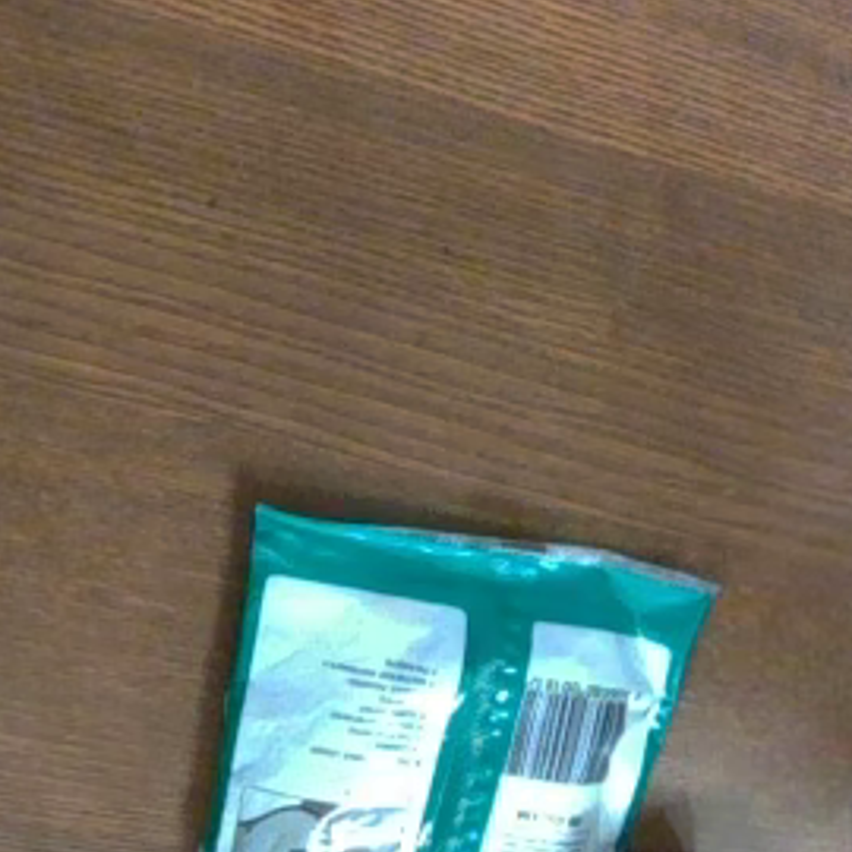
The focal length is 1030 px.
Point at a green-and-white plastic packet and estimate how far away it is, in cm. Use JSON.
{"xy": [459, 670], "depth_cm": 29.9}
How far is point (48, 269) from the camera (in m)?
0.285
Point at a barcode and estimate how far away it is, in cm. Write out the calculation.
Location: (572, 714)
Edges: (562, 780), (576, 683)
Span in pixels = √((576 - 562)² + (780 - 683)²) = 98 px
True span ≈ 3.0 cm
Depth = focal length · true span / span in pixels = 1030 · 3.0 / 98 = 31.5 cm
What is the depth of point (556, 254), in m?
0.302
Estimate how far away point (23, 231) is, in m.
0.283
